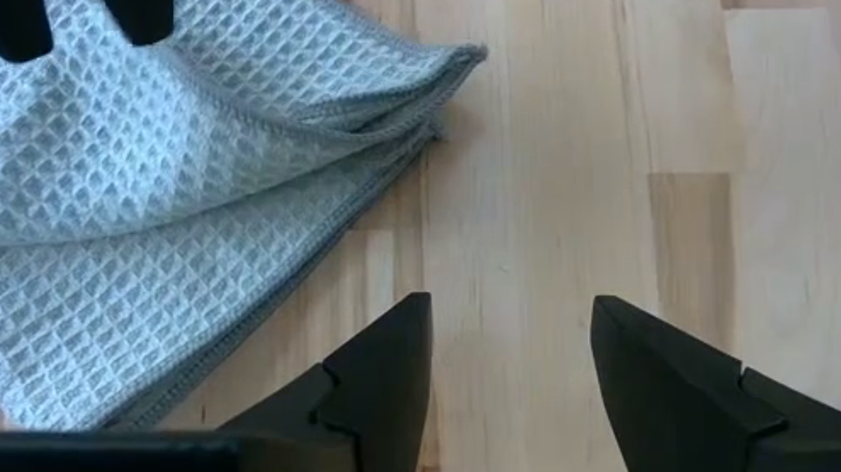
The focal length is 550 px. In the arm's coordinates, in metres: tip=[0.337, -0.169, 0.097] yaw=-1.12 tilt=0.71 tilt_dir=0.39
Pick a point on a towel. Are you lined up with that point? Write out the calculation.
Towel: pixel (146, 177)
Going straight down, the gripper lands at: (480, 375)
Offset right in the image ≈ -0.116 m
Offset up in the image ≈ 0.064 m
Image right, in the arm's axes = (cos(yaw), sin(yaw)) = (cos(-1.12), sin(-1.12)) = (0.436, -0.900)
Image up, in the arm's axes = (-sin(yaw), cos(yaw)) = (0.900, 0.436)
Move = offset right · image right + offset up · image up = -0.116 · (0.436, -0.900) + 0.064 · (0.900, 0.436) = (0.007, 0.132) m
Target = tip + move = (0.337, -0.169) + (0.007, 0.132) = (0.344, -0.037) m
Distance to move = √(0.007² + 0.132²) = 0.132 m
Lined up (within 0.02 m)? 0.132 ≥ 0.02, so no
